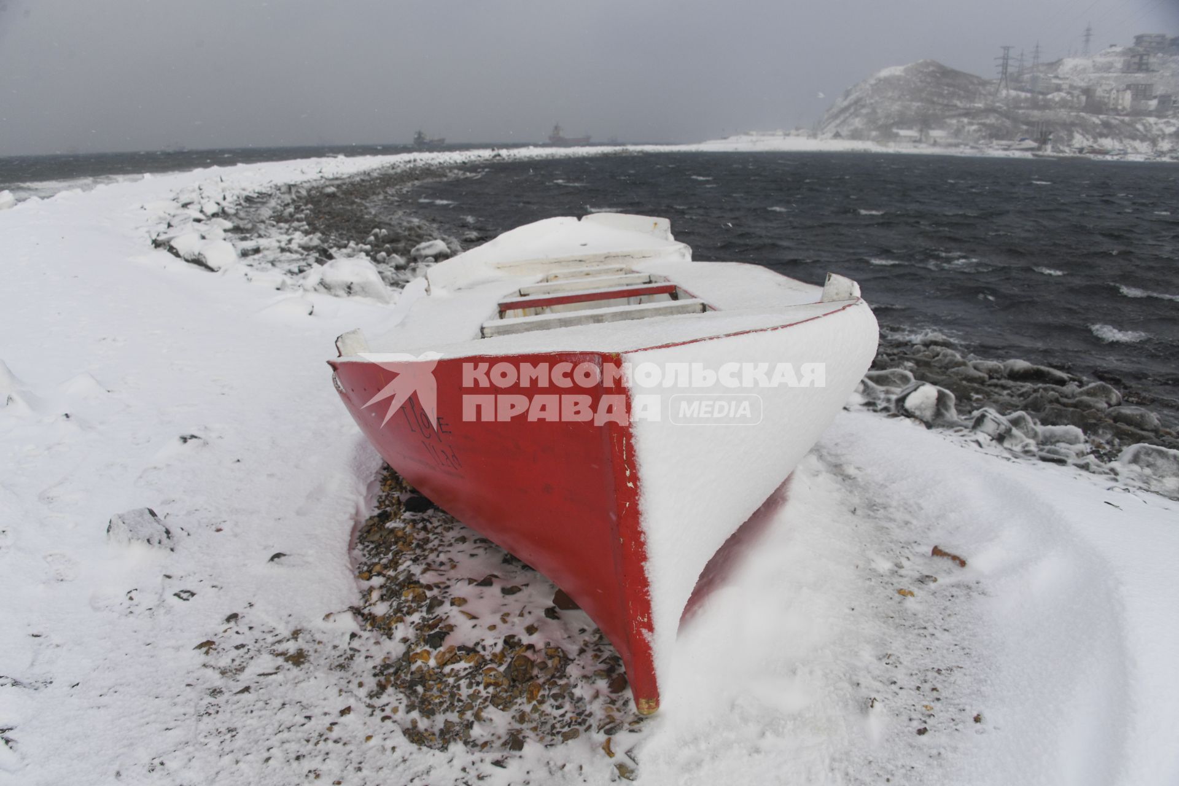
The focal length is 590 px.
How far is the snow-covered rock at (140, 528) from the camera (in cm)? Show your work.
Edges: (107, 526), (171, 535)
Real span ~ 30.3 cm
Apparent span = sqrt((171 - 107)**2 + (535 - 526)**2) = 65 px
Distance from the camera = focal length * real span / apparent span = 590 * 30.3 / 65 = 275.0 cm
